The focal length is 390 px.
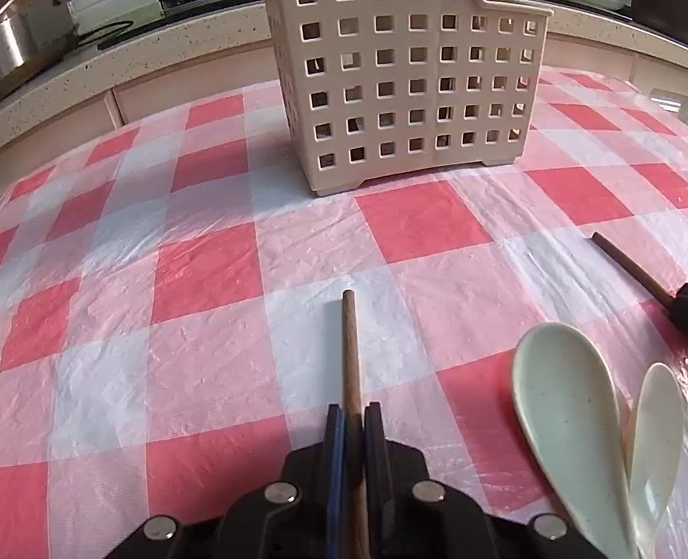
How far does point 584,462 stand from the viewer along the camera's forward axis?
100 mm

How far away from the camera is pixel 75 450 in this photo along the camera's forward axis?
0.12 metres

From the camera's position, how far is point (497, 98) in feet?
0.65

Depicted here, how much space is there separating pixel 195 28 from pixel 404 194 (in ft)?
0.93

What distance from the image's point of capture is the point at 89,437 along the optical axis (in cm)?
12.9

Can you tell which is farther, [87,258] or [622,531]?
[87,258]

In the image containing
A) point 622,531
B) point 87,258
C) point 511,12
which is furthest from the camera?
point 87,258

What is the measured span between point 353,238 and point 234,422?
0.344ft

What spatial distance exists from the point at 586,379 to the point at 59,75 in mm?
492

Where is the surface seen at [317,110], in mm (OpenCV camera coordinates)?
(-14, -84, 181)

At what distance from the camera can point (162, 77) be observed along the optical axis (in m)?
0.34

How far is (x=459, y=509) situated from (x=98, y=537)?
130 millimetres

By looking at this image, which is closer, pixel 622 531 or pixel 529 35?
pixel 622 531

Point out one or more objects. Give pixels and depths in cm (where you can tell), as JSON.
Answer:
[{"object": "beige slotted basket", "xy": [401, 70], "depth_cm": 17.5}, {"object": "brown chopstick", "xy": [350, 349], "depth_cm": 14.6}, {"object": "red-and-white tablecloth", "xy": [204, 273], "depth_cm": 18.7}, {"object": "rice cooker", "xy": [1, 51]}]

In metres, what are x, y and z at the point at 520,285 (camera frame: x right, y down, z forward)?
(0.080, 0.002, 0.165)

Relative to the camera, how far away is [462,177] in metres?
0.23

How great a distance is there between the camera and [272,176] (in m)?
0.24

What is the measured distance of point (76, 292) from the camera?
190mm
